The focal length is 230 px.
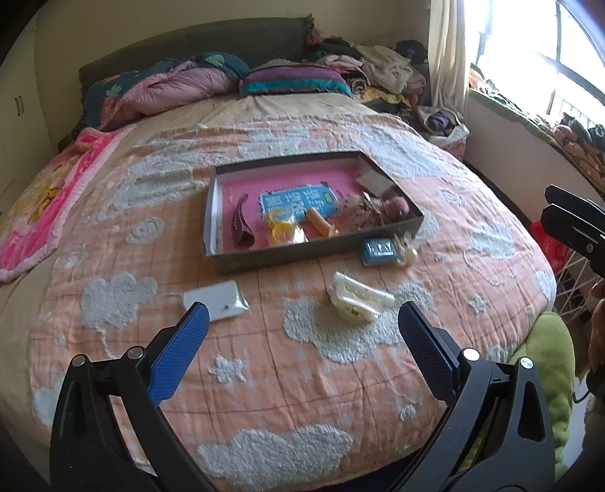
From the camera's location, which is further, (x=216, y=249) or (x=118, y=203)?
(x=118, y=203)

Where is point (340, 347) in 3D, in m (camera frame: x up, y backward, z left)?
(-0.110, -0.223, -0.040)

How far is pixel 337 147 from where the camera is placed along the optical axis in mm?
559

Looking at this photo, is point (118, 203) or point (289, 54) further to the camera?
point (289, 54)

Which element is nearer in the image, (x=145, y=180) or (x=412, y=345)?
(x=412, y=345)

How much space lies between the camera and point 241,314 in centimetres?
24.1

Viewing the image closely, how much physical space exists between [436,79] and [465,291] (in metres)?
1.892

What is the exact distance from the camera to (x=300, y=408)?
0.588 ft

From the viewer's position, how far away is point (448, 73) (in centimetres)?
119.9

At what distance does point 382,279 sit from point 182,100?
1.300 meters

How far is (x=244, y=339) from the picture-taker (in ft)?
0.730

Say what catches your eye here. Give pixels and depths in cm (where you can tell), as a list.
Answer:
- small blue card [380,252]: 28.1 cm
- grey tray [303,253]: 28.2 cm
- pink blanket [49,197]
- pearl clip [406,252]: 29.2 cm
- striped pillow [294,81]: 101.1 cm
- white earring card [215,305]: 23.5 cm

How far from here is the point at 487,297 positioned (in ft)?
0.835

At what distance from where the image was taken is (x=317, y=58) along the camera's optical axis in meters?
1.369

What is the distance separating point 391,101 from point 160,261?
1867 millimetres

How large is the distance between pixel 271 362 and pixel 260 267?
0.117 m

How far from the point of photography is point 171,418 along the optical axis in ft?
0.504

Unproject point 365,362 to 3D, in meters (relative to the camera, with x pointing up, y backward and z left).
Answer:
(-0.125, -0.211, -0.065)
